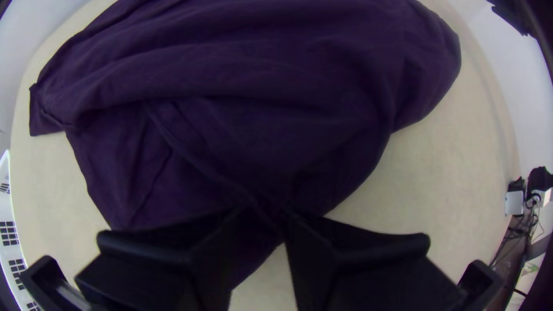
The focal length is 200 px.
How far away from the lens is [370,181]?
0.145 m

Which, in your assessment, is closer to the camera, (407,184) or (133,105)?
(133,105)

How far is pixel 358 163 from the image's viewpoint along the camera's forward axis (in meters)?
0.133

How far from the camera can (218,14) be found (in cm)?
12.0

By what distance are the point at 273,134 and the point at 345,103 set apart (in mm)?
59

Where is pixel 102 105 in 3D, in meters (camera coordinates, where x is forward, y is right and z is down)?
(0.117, -0.129, -0.044)

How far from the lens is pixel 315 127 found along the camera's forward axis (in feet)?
0.406

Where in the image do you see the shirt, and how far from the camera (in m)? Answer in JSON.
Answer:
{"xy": [242, 116], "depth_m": 0.123}

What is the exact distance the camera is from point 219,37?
126 mm

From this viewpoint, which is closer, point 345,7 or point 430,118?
point 345,7

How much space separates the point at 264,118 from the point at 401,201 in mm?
140

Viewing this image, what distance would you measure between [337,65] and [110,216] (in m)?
0.216

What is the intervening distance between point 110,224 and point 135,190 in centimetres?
4.6

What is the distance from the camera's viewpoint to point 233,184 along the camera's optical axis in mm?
125

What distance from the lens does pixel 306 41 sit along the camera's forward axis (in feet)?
0.424

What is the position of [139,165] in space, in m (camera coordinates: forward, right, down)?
(0.126, -0.090, 0.005)

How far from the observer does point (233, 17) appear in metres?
0.122

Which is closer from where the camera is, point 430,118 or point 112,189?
point 112,189
